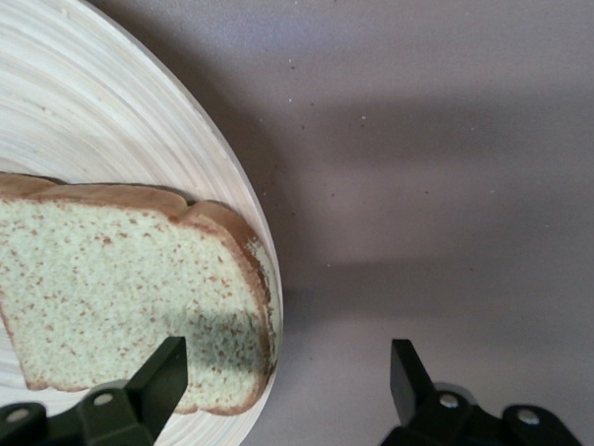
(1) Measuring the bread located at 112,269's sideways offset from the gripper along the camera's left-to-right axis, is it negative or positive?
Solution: negative
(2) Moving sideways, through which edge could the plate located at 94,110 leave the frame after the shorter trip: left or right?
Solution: left
